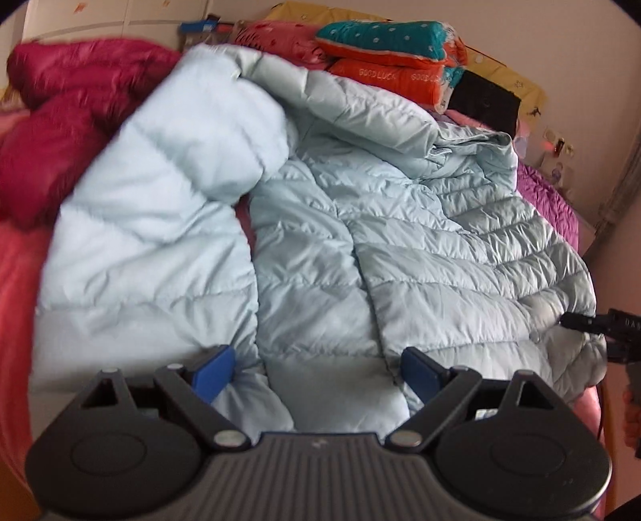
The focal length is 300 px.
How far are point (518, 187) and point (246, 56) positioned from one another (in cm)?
53.3

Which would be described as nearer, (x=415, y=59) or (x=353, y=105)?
(x=353, y=105)

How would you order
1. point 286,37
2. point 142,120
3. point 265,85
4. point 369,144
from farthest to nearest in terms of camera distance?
1. point 286,37
2. point 369,144
3. point 265,85
4. point 142,120

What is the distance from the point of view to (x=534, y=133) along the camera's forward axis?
1338 millimetres

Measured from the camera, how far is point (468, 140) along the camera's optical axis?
0.33m

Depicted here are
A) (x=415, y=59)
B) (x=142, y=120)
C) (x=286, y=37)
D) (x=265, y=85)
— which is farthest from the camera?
(x=286, y=37)

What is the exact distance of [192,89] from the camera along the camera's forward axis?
150mm

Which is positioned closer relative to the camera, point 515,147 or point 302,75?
point 302,75

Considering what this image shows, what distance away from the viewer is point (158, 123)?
13.4 cm

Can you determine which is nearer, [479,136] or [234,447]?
[234,447]

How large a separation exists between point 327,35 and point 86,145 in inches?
58.60

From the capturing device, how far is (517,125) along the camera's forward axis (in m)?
1.14

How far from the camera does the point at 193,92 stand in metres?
0.15

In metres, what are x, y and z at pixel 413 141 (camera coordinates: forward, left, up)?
(0.266, -0.093, 0.143)

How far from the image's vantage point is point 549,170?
4.589ft

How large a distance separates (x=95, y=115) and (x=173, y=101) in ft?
0.41

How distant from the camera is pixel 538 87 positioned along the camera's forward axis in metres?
1.14

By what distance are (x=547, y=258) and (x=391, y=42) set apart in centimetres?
125.4

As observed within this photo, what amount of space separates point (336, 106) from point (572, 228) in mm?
629

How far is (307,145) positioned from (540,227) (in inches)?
11.65

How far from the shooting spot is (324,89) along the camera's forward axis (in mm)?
224

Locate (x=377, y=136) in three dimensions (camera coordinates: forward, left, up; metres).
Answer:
(0.256, -0.055, 0.140)

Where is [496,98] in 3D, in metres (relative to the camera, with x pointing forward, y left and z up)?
(1.119, -0.906, 0.949)
